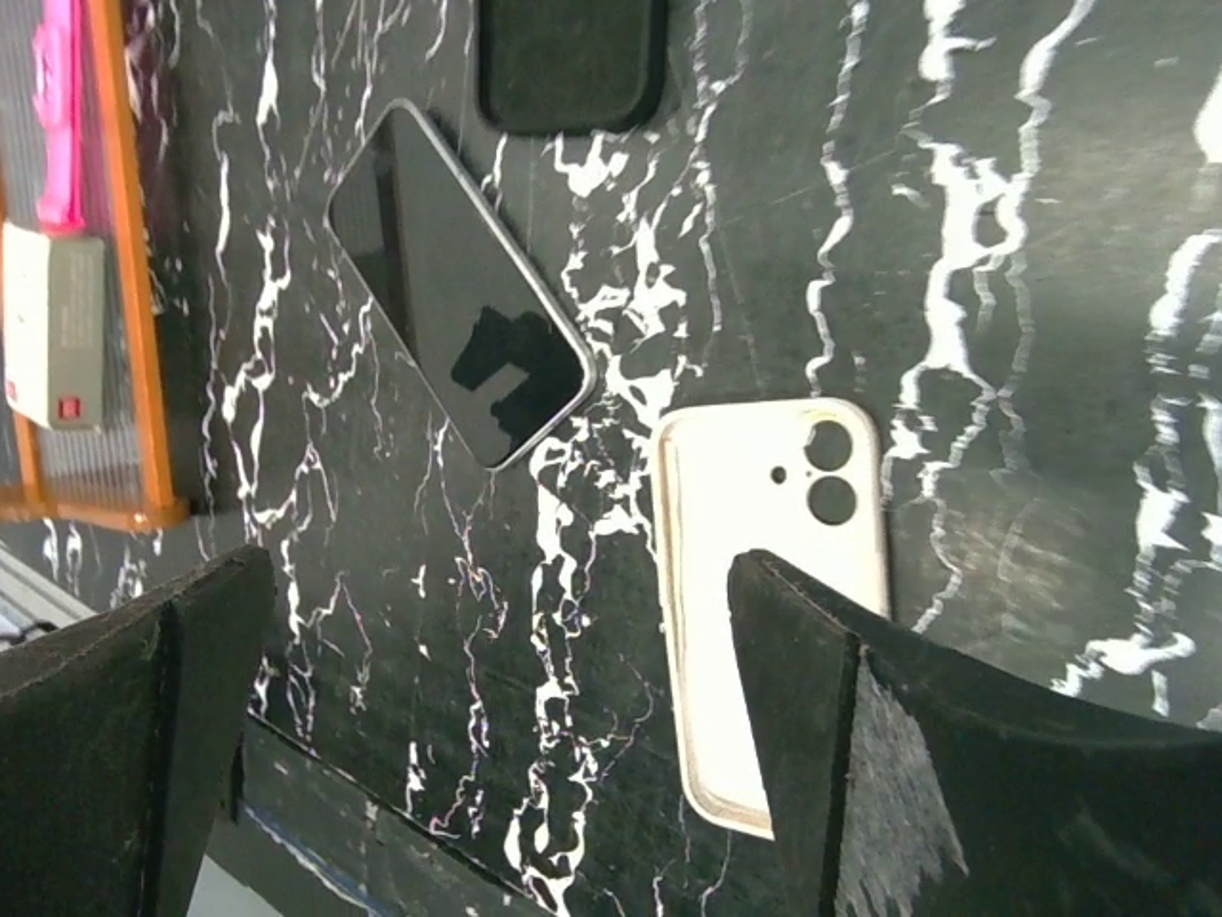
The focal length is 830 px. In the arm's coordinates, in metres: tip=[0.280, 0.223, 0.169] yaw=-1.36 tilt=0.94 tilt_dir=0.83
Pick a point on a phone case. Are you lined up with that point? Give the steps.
Phone case: at (755, 463)
Going straight down, the gripper lands at: (802, 461)
Error right in the picture ≈ -0.017 m
Error up in the picture ≈ -0.002 m
Picture right, in the arm's axes = (cos(yaw), sin(yaw)) = (cos(-1.36), sin(-1.36)) = (0.209, -0.978)
Picture up, in the arm's axes = (-sin(yaw), cos(yaw)) = (0.978, 0.209)
Move = error right × picture right + error up × picture up = -0.017 × (0.209, -0.978) + (-0.002) × (0.978, 0.209) = (-0.006, 0.016) m
New position = tip + move = (0.280, 0.223) + (-0.006, 0.016) = (0.274, 0.239) m
Distance to move = √((-0.006)² + 0.016²) = 0.017 m
Lined up (within 0.02 m)? 0.017 < 0.02, so yes
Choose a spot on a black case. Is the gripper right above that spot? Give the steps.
Black case: at (569, 52)
Going straight down, the gripper lands at: (802, 461)
Error right in the picture ≈ -0.088 m
Error up in the picture ≈ 0.140 m
Picture right, in the arm's axes = (cos(yaw), sin(yaw)) = (cos(-1.36), sin(-1.36)) = (0.209, -0.978)
Picture up, in the arm's axes = (-sin(yaw), cos(yaw)) = (0.978, 0.209)
Move = error right × picture right + error up × picture up = -0.088 × (0.209, -0.978) + 0.140 × (0.978, 0.209) = (0.119, 0.115) m
New position = tip + move = (0.280, 0.223) + (0.119, 0.115) = (0.399, 0.338) m
Distance to move = √(0.119² + 0.115²) = 0.165 m
Lined up (within 0.02 m)? 0.165 ≥ 0.02, so no
